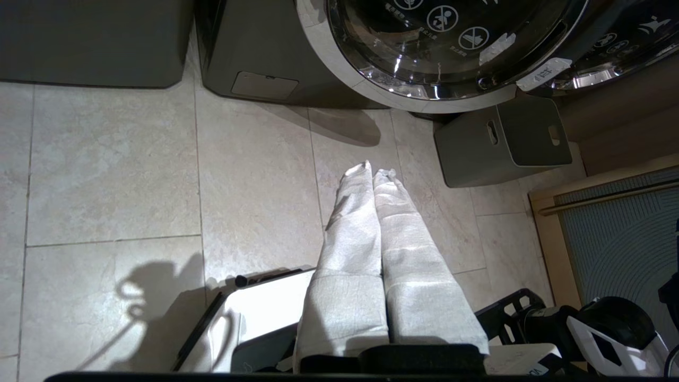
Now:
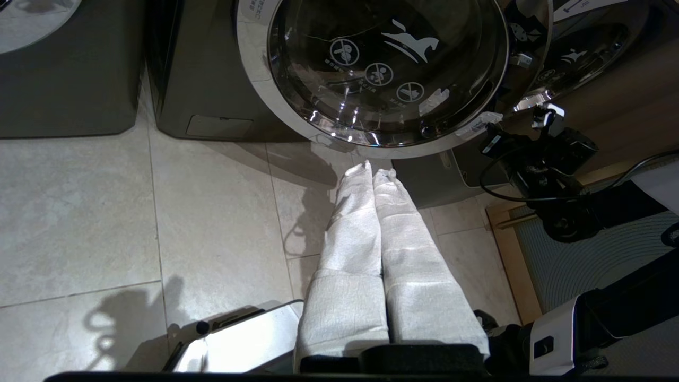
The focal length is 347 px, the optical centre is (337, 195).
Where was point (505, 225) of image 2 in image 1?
[549, 212]
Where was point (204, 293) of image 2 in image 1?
[241, 251]
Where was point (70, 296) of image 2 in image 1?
[117, 241]
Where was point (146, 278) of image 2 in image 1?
[187, 231]
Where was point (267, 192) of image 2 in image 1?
[306, 157]
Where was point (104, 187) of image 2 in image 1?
[151, 139]
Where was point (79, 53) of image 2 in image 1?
out of view
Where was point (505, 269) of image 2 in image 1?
[544, 258]
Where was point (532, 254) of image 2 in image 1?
[575, 244]
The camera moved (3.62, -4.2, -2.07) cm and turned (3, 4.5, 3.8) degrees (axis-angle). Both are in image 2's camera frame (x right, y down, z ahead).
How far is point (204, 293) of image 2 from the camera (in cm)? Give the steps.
Match in image 1: (241, 251)
Lens distortion: small
Corrected for the turn = (241, 251) rotated by (-3, -4.5, -3.8) degrees = (214, 279)
Parallax in y = 279 - 293 = -14 px
Pixels from centre = 279 - 195 = 84 px
Depth = (focal length * move down - pixels from centre * move ahead) / parallax = (347 * (-4.2) - 84 * (-2.07)) / (-14) = (-1457.4 - (-173.88)) / (-14) = -1283.52 / (-14) = 91.7 cm
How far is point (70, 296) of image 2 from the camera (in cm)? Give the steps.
Match in image 1: (117, 241)
Lens distortion: small
Corrected for the turn = (117, 241) rotated by (-3, -4.5, -3.8) degrees = (79, 279)
Parallax in y = 279 - 296 = -17 px
Pixels from centre = 279 - 195 = 84 px
Depth = (focal length * move down - pixels from centre * move ahead) / parallax = (347 * (-4.2) - 84 * (-2.07)) / (-17) = (-1457.4 - (-173.88)) / (-17) = -1283.52 / (-17) = 75.5 cm
